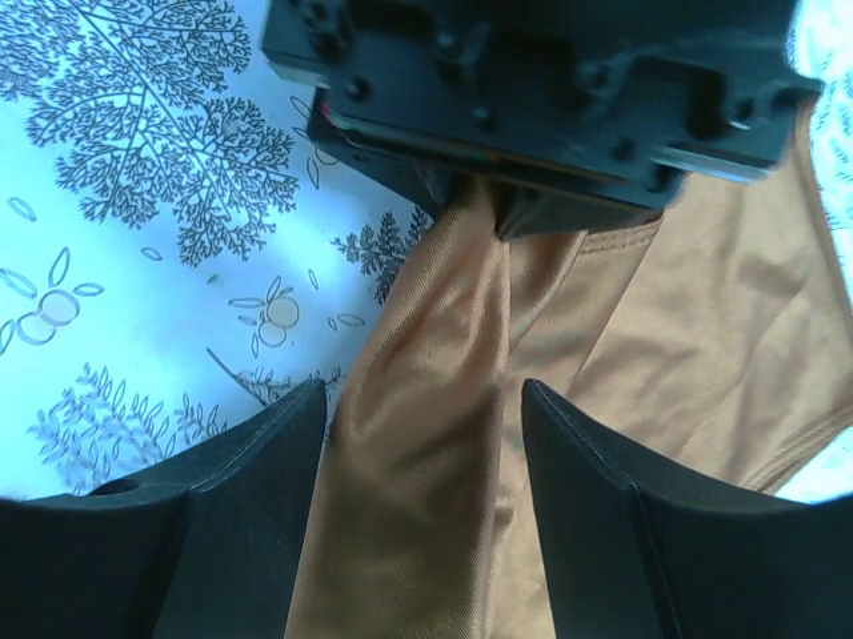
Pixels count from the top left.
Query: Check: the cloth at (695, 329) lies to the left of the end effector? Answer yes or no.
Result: no
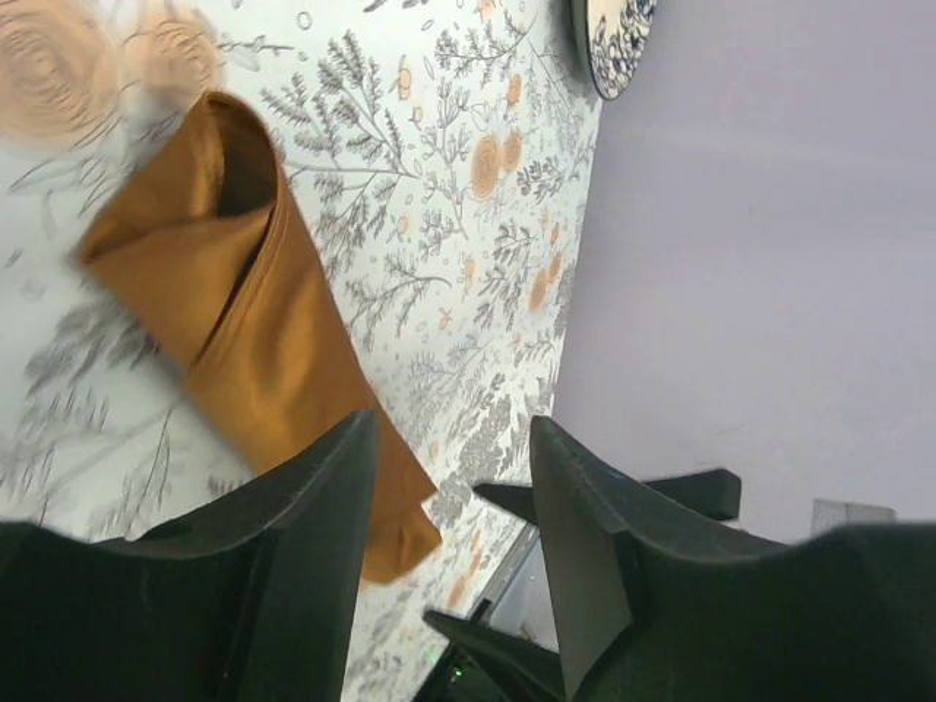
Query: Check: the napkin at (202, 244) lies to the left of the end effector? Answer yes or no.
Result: yes
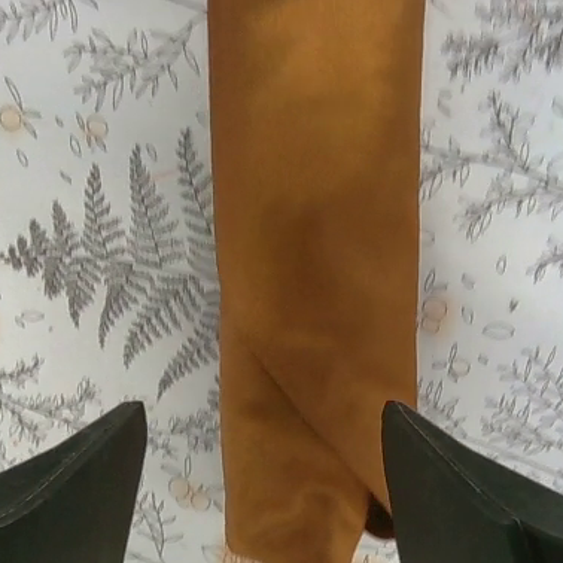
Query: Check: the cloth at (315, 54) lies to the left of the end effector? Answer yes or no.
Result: no
